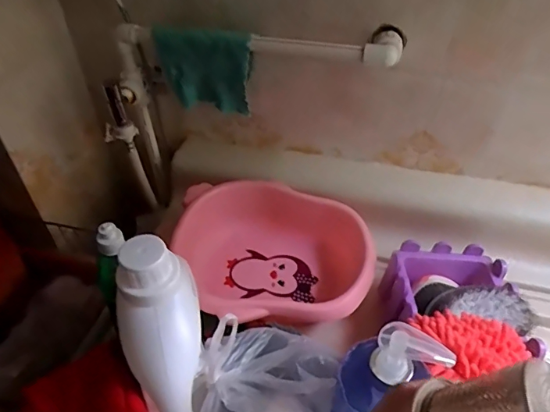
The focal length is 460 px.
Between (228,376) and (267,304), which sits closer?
(228,376)

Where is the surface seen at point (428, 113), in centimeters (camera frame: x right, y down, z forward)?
(23.7, -14.3, 70.8)

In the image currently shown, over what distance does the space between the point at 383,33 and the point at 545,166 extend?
1.110 ft

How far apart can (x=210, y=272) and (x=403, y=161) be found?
368mm

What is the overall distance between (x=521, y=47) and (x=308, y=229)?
39.4 cm

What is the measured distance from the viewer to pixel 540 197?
0.748 m

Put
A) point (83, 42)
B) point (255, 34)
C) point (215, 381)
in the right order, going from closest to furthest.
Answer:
point (215, 381), point (255, 34), point (83, 42)

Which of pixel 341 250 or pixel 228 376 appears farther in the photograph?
pixel 341 250

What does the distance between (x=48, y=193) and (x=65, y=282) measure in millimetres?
154

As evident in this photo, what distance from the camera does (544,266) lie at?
0.738 m

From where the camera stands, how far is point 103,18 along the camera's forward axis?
0.764 meters

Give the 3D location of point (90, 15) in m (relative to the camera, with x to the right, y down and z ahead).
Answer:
(-0.293, -0.301, 0.726)

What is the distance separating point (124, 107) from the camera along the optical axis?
2.275ft

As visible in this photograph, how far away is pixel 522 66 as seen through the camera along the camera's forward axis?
61.9 cm

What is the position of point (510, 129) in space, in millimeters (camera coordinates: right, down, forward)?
(351, -115, 683)

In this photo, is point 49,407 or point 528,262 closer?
point 49,407

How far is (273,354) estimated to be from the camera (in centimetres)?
52.3

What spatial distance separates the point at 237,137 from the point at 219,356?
468 mm

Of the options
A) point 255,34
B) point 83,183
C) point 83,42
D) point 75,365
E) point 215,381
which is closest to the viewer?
point 215,381

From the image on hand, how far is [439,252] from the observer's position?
66.1 cm

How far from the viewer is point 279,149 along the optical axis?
2.725 feet

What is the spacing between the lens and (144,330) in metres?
0.446

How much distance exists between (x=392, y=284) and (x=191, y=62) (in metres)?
0.434
